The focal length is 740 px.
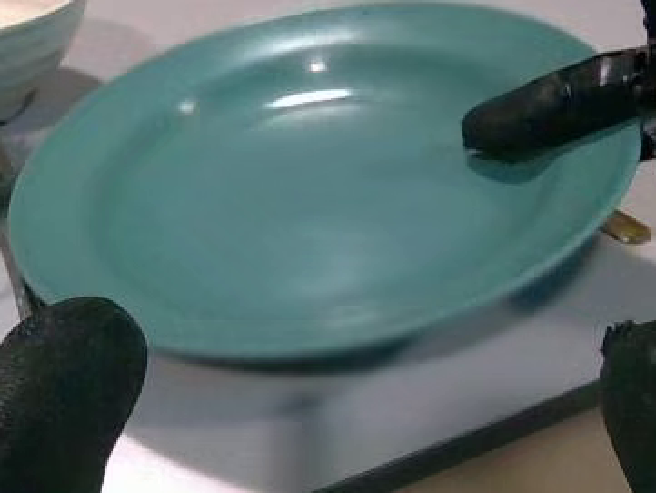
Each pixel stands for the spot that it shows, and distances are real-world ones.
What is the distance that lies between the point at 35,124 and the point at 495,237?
225mm

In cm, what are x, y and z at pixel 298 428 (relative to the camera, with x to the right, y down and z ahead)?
(-0.9, 5.3, 21.4)

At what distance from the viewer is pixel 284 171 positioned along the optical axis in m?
0.299

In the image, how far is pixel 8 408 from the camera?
6.7 cm

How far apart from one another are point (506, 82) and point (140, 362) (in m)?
0.242

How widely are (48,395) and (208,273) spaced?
7.12 inches

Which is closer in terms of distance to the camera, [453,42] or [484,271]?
[484,271]

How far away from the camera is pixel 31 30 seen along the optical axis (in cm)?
30.3

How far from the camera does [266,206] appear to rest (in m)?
0.283

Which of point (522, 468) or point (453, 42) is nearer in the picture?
point (522, 468)

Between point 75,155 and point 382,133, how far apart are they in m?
0.124

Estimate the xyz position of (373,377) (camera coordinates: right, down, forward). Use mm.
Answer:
(14, 41, 228)

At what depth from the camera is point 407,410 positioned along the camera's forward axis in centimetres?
22.0

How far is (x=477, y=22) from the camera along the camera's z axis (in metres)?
0.316

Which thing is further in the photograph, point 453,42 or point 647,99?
point 453,42

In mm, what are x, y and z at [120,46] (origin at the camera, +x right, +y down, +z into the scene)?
(-117, -113, 421)

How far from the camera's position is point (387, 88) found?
1.081 feet

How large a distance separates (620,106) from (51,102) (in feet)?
0.866

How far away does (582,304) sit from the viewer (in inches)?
9.96

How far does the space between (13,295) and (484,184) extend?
17.3 cm

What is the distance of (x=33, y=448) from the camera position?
0.067 m
